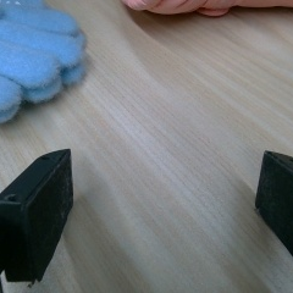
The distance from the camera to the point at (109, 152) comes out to twelve centimetres.
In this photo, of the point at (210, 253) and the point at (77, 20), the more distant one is the point at (77, 20).
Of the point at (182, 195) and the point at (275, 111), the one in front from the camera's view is the point at (182, 195).
